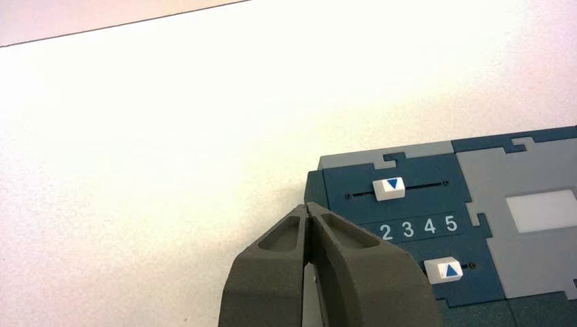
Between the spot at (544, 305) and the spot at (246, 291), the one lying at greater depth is the spot at (544, 305).
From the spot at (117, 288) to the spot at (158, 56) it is 232 mm.
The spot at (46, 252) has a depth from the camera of 247 mm.
